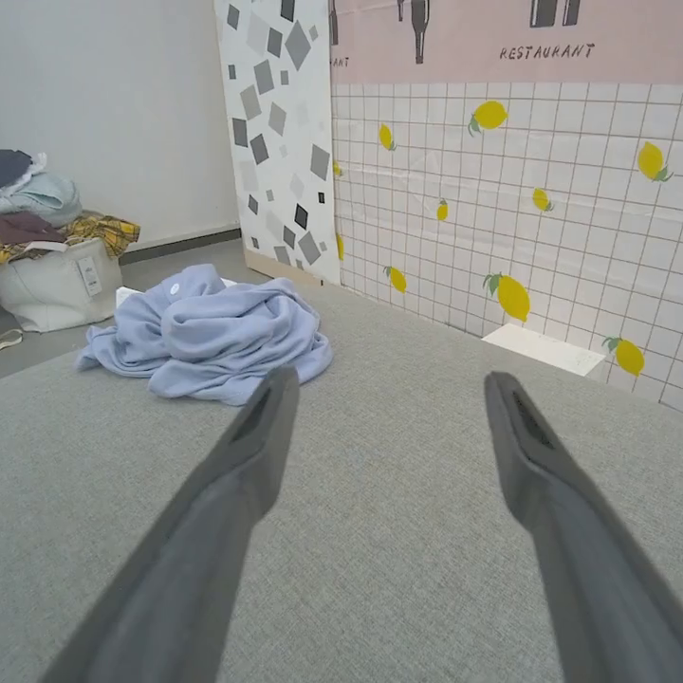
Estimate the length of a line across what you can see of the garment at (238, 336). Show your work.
Actual size ≈ 20.0 cm
Endpoints: (116, 322), (331, 348)
Size in the image = √((331 - 116)² + (348 - 322)²) = 217 px
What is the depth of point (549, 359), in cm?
90.2
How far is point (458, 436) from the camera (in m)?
0.352
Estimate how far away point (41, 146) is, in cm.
153.7
